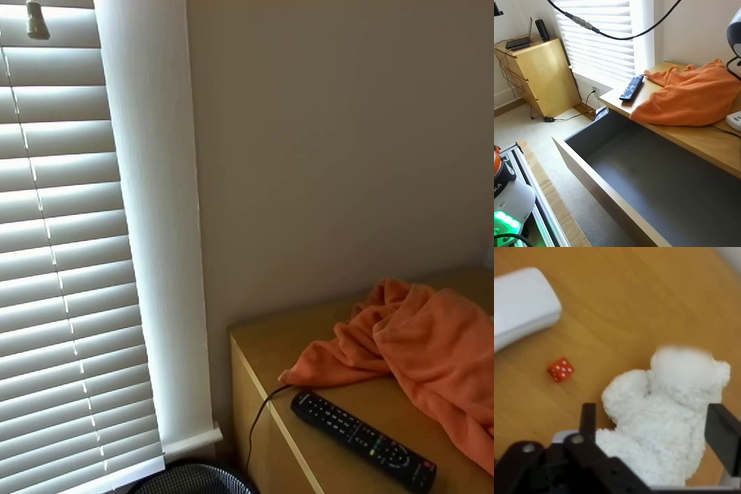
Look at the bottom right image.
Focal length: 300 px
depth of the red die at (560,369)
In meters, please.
0.25 meters

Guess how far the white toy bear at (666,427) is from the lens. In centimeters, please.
24 centimeters

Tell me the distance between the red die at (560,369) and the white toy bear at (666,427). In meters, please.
0.10 meters

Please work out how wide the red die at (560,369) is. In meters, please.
0.02 meters

